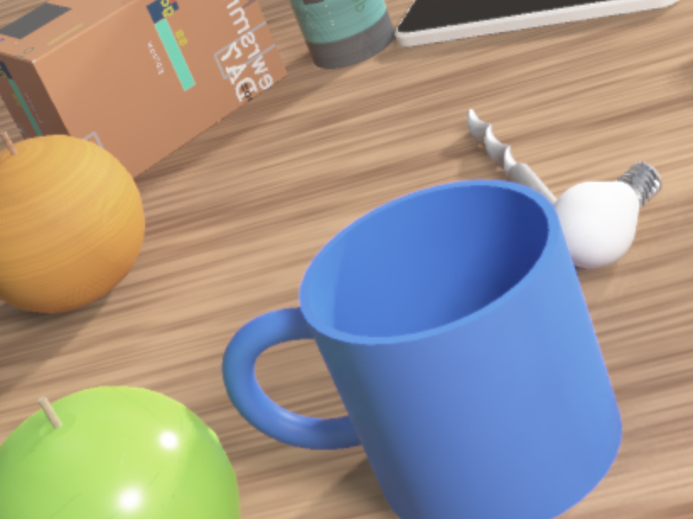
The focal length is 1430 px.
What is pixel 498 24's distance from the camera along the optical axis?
0.692m

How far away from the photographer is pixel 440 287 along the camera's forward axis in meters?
0.455

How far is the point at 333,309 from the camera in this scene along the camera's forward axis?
430 millimetres

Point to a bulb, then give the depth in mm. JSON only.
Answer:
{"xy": [606, 214], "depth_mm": 487}

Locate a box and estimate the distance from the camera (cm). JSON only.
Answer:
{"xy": [139, 53], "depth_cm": 68.7}

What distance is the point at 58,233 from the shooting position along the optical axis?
0.570 metres

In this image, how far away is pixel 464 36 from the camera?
703mm

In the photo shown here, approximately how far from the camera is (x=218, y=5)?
0.707 meters

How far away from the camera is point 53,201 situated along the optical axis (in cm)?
57.0

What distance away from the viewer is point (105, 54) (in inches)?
26.64
